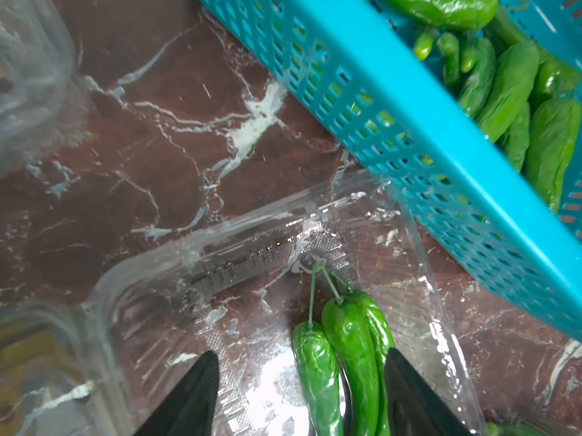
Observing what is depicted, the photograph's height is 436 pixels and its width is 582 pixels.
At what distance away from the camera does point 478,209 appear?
71 millimetres

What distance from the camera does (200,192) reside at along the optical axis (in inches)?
6.03

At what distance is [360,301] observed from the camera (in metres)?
0.149

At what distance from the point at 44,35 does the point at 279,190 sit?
5.80 inches

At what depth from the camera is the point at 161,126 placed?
0.495ft

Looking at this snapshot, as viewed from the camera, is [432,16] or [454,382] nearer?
[432,16]

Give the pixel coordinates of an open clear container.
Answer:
(235, 263)

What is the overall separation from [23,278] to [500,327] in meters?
0.295

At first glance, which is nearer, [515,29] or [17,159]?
[17,159]

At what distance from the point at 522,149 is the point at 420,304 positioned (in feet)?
0.372

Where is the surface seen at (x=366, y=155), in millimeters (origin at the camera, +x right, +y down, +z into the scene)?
(42, -33, 143)

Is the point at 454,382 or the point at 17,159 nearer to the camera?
the point at 17,159

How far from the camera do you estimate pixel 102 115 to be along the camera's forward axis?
5.74 inches

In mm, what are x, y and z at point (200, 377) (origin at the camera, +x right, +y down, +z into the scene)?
(-27, 45, 81)

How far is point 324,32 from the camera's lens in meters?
0.061

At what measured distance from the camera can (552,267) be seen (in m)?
0.069

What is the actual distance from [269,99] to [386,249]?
4.66 inches

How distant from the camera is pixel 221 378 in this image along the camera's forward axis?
15.1 cm
